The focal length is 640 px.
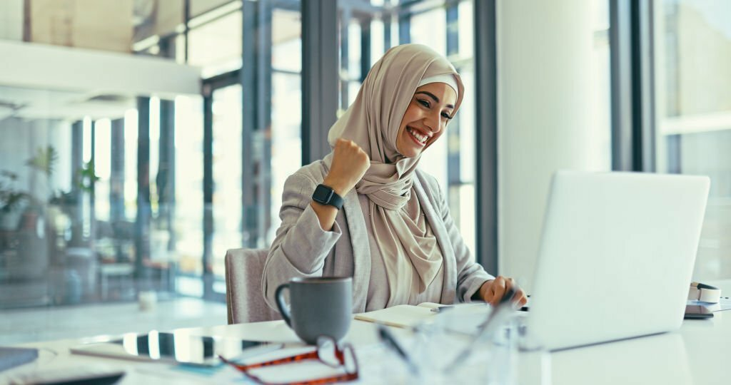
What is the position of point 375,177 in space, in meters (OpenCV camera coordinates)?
(0.03, -0.04, 1.59)

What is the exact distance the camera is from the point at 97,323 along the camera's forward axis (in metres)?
2.26

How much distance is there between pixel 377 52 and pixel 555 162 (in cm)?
98

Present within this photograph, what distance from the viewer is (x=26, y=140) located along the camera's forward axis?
2051 mm

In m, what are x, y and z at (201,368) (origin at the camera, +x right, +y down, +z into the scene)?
(-0.19, 0.21, 0.75)

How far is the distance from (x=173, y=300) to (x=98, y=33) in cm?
99

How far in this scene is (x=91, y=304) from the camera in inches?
88.4

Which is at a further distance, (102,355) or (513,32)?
(513,32)

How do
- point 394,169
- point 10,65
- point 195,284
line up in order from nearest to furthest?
point 394,169 → point 10,65 → point 195,284

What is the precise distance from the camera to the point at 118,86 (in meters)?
2.23

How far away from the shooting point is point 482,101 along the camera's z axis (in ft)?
9.96

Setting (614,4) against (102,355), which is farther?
(614,4)

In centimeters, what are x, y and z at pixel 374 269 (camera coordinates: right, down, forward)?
(2, 18, 152)

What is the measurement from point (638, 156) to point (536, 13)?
0.91m

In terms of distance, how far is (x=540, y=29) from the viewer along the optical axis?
297cm

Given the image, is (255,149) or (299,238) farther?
(255,149)

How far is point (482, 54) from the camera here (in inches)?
120

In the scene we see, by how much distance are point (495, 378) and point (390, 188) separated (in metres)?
1.07

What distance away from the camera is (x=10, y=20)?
203 cm

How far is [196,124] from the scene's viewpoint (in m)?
2.39

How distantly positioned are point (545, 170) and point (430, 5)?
3.05 ft

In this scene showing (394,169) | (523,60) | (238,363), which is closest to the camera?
(238,363)

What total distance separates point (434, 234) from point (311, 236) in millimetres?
479
